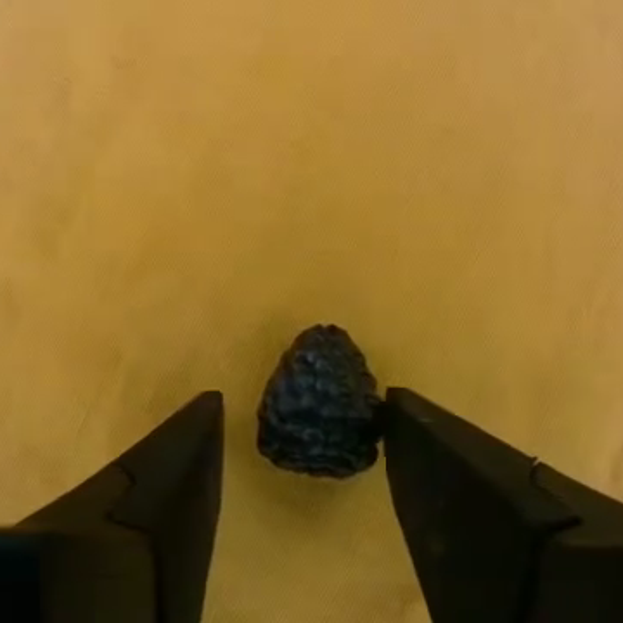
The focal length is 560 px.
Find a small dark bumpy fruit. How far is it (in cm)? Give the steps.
Position in the image: (315, 414)
Endpoints: (319, 326), (319, 475)
Size in the image = 475 - 326 = 149 px
Actual size ≈ 2.7 cm
Depth = focal length * actual size / size in the image = 560 * 2.7 / 149 = 10.1 cm
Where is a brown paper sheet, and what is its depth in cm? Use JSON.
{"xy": [35, 201], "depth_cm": 11.4}
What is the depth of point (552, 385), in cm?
11.4
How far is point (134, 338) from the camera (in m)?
0.11
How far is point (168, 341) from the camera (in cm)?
11.4
